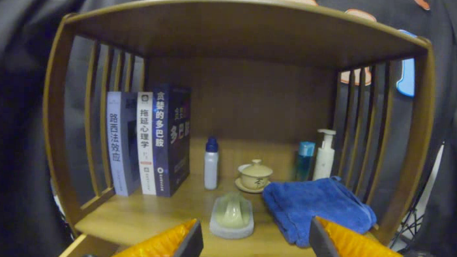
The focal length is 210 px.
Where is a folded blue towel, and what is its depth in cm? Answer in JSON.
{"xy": [319, 205], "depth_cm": 34.0}
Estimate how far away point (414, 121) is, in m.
0.262
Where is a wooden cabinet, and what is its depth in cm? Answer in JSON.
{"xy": [240, 29], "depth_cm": 29.9}
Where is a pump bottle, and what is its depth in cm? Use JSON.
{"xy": [324, 154], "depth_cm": 51.1}
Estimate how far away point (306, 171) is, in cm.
53.2
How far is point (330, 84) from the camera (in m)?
0.567
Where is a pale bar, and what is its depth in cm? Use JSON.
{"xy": [231, 216], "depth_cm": 31.4}
